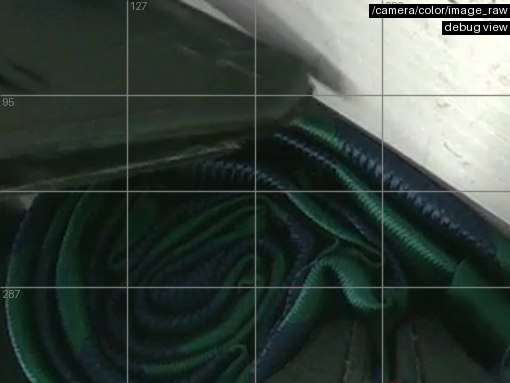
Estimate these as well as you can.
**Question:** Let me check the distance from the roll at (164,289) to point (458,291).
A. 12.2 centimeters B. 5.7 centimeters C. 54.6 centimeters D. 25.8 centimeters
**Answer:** B

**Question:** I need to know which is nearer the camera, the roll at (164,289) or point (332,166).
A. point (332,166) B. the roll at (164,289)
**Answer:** A

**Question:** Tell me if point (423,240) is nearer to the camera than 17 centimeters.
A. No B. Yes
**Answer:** B

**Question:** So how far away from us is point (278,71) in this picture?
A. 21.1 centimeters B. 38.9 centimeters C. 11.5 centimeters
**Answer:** C

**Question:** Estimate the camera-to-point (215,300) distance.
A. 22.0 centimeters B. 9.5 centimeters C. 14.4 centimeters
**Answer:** C

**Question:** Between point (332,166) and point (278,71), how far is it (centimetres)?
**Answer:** 2.1 centimeters

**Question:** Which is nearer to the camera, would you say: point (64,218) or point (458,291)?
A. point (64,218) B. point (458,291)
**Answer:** B

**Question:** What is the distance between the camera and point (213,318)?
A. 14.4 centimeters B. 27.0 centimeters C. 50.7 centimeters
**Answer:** A

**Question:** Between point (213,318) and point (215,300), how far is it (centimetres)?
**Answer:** 0.3 centimeters

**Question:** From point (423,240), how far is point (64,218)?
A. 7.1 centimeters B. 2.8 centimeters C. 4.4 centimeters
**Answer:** A

